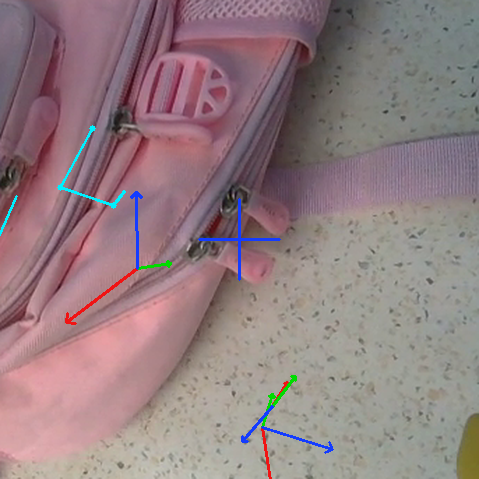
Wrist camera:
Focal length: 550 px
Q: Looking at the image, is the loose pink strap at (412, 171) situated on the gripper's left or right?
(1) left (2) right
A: 2
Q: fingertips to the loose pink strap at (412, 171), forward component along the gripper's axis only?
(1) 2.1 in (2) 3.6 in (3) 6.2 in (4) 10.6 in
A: 3
